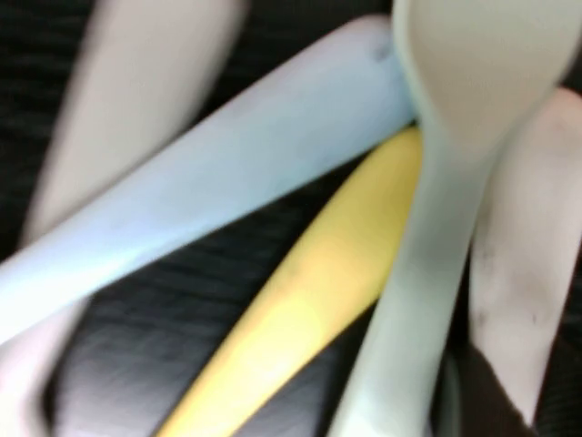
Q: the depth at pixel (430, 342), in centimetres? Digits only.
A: 12.1
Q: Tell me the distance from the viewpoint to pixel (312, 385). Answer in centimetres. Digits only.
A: 13.4
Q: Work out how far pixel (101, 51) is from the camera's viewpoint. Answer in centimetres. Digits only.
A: 11.9
